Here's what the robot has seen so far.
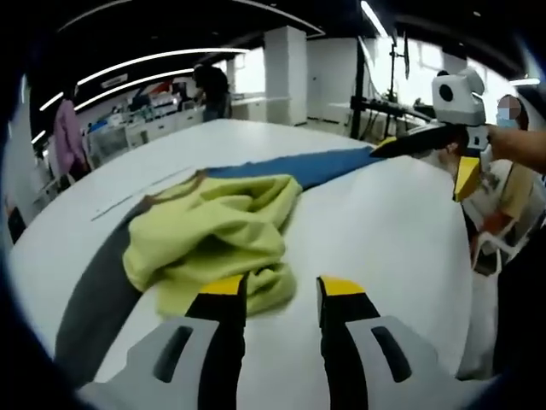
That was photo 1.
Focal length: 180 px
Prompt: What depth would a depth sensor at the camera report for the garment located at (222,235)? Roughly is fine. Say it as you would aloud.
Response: Fourteen centimetres.

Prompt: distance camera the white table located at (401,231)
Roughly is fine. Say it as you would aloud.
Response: Twenty centimetres.

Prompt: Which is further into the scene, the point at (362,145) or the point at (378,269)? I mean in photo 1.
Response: The point at (362,145).

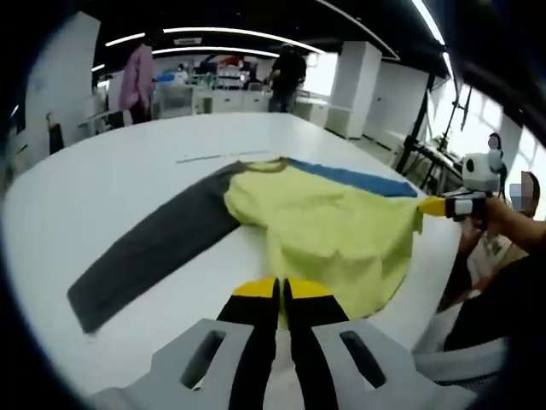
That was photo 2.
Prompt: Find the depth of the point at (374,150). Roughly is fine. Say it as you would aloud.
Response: Three hundred sixty-five centimetres.

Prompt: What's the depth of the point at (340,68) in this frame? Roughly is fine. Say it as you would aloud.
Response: Three hundred forty-nine centimetres.

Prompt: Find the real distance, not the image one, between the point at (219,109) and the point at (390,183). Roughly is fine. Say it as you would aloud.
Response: Two hundred fifteen centimetres.

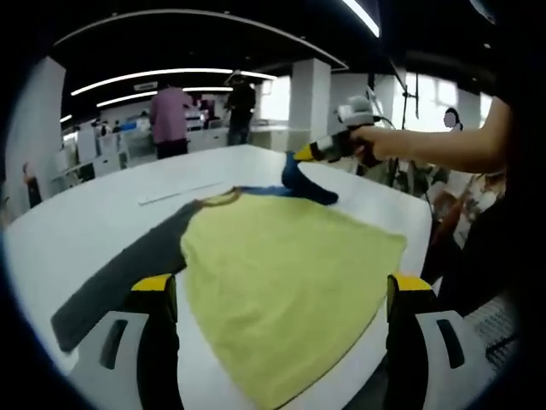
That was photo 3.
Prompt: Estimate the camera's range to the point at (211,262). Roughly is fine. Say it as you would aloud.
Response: Twenty-four centimetres.

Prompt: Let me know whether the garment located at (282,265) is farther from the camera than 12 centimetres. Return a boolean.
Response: True

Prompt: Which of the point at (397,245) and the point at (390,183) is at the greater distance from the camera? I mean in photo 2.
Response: The point at (390,183).

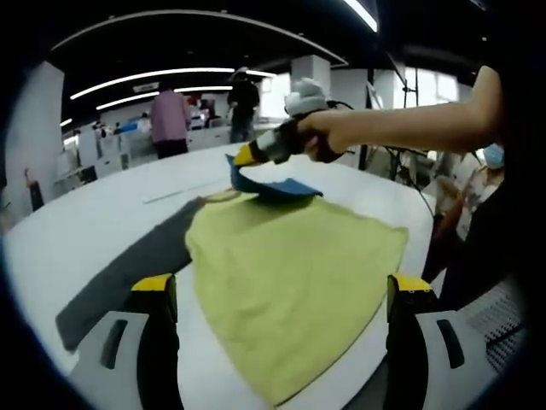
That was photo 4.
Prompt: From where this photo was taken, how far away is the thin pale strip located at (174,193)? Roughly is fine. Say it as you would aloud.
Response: Forty-five centimetres.

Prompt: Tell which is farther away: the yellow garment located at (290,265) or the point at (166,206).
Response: The point at (166,206).

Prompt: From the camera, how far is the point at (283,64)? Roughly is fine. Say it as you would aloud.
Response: Four hundred thirty centimetres.

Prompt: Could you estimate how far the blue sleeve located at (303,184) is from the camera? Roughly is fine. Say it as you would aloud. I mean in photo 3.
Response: Forty-three centimetres.

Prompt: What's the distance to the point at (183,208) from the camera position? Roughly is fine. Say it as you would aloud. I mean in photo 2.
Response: Twenty-eight centimetres.

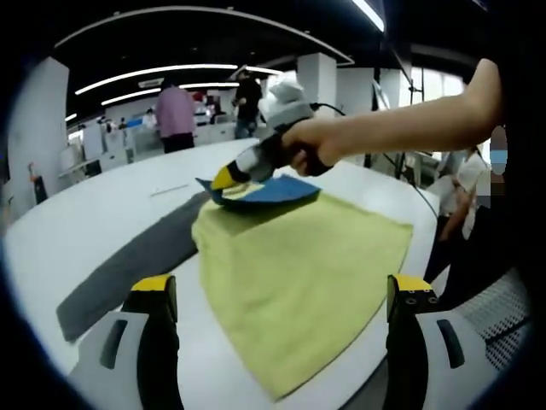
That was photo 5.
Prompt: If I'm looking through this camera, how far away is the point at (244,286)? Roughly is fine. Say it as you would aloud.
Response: Twenty centimetres.

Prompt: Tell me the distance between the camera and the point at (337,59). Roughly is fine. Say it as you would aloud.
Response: Three hundred seventy centimetres.

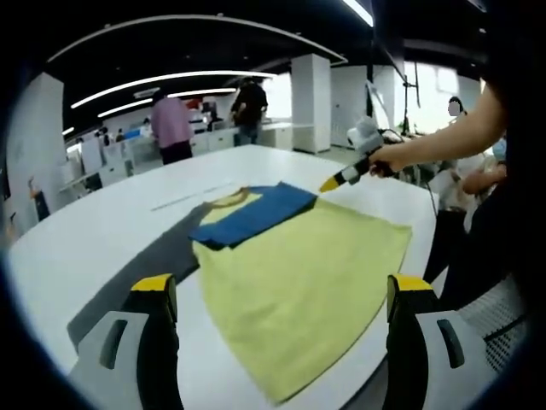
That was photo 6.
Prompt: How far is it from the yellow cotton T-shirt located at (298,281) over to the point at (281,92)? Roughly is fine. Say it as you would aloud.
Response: Five hundred seventy-eight centimetres.

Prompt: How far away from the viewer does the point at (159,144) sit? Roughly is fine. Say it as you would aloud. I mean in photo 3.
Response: One hundred fifty-four centimetres.

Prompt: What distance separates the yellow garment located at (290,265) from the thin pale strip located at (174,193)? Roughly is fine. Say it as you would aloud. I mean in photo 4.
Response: Thirty-nine centimetres.

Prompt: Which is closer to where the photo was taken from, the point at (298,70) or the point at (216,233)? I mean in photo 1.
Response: The point at (216,233).

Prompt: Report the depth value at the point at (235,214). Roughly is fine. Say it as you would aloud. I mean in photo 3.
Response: Thirty-seven centimetres.

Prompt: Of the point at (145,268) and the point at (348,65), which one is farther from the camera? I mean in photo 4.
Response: The point at (348,65).

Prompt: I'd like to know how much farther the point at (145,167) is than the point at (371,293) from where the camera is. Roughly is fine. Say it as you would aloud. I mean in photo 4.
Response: Fifty-four centimetres.

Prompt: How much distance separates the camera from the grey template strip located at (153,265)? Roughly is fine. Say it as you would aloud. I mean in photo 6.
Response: Twenty-four centimetres.

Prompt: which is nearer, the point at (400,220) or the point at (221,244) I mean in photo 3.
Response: The point at (221,244).

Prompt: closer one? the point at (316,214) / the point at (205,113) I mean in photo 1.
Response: The point at (316,214).

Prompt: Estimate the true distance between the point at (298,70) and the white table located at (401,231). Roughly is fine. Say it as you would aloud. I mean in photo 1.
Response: Four hundred fifty-six centimetres.

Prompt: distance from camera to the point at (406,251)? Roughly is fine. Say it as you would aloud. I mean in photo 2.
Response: Twenty-two centimetres.

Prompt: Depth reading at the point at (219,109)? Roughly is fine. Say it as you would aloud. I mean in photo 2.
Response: One hundred ninety-seven centimetres.

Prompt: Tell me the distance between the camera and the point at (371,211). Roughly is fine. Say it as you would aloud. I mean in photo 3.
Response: Forty-one centimetres.

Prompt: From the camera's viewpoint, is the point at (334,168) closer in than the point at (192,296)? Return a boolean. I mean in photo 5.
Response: False

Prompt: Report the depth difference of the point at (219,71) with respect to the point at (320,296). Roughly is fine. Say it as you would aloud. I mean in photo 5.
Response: Four hundred thirty-nine centimetres.

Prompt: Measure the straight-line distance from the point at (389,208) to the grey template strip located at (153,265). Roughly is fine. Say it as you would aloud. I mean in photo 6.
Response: Fifty-two centimetres.

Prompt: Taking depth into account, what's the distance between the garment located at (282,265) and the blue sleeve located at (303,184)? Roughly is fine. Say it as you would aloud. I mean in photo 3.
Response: Twenty-three centimetres.

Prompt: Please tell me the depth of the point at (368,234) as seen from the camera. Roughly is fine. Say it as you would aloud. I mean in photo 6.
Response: Thirty-one centimetres.

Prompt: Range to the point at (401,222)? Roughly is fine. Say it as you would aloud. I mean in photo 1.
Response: Twenty-one centimetres.

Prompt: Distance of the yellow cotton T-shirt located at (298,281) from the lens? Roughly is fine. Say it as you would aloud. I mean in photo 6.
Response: Twenty-three centimetres.

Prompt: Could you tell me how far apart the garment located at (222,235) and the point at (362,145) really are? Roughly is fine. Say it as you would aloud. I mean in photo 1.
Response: Forty-nine centimetres.

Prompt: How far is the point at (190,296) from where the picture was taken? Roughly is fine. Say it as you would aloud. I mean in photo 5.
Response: Eighteen centimetres.

